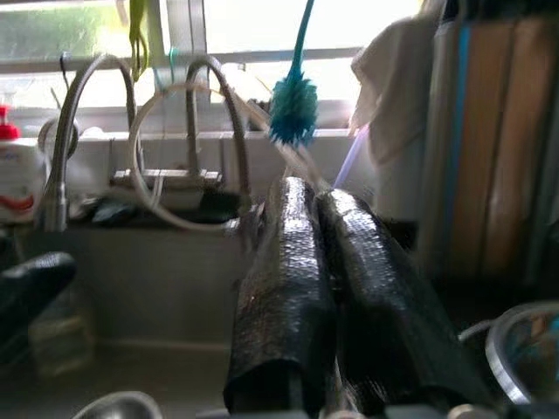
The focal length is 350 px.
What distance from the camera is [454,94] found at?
29.6cm

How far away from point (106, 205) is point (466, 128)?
53.4cm

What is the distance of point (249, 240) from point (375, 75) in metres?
0.242

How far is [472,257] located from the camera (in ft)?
1.026

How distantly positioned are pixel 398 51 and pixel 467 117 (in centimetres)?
13.1

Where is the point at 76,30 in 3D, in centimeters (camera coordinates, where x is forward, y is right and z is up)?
(58.1, -33.7, 28.9)

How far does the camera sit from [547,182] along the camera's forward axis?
0.927 feet

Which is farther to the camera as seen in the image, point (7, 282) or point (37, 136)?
point (37, 136)

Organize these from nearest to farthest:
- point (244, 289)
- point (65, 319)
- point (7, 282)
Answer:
point (244, 289), point (7, 282), point (65, 319)

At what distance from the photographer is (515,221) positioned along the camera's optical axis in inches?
11.59

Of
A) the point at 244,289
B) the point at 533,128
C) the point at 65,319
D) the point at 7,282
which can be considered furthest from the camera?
the point at 65,319

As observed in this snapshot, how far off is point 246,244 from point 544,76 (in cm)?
32.3

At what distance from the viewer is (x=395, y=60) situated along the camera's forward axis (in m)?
0.382

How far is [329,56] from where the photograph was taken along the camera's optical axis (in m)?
0.537

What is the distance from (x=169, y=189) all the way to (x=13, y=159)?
0.258 metres

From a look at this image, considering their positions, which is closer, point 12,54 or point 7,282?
point 7,282

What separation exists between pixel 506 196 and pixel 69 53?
666 mm

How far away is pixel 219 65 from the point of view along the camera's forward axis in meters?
0.440

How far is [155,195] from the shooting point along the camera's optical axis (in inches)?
20.40

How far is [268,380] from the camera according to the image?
0.201 feet

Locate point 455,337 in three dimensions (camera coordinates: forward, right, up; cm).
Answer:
(6.6, 3.4, -2.5)

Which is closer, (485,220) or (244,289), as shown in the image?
(244,289)

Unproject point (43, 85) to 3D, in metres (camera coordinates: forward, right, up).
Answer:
(0.606, -0.409, 0.207)
